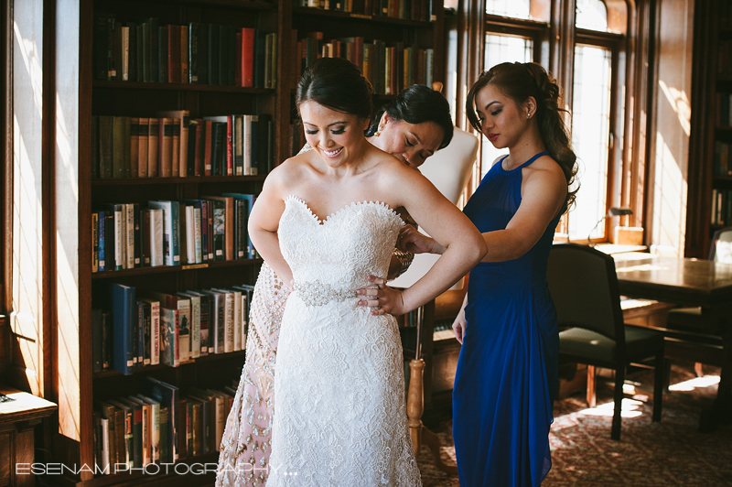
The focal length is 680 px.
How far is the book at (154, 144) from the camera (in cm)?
284.0
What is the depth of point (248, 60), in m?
3.029
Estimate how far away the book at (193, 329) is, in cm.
300.6
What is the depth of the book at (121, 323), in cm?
279.3
